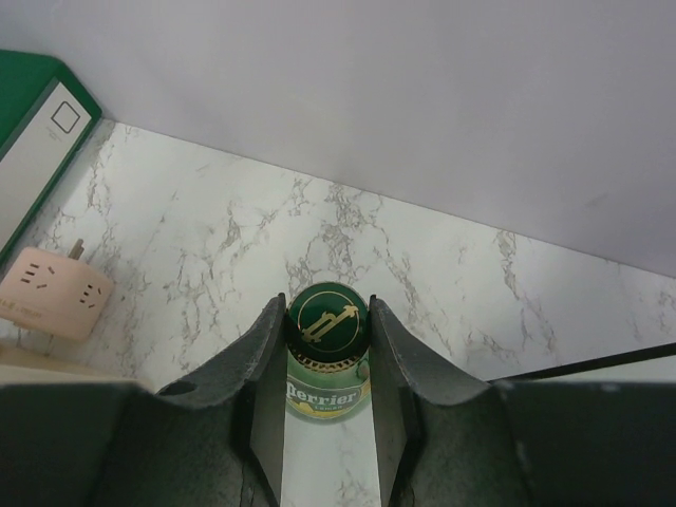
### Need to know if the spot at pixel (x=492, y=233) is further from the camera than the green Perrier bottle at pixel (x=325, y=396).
Yes

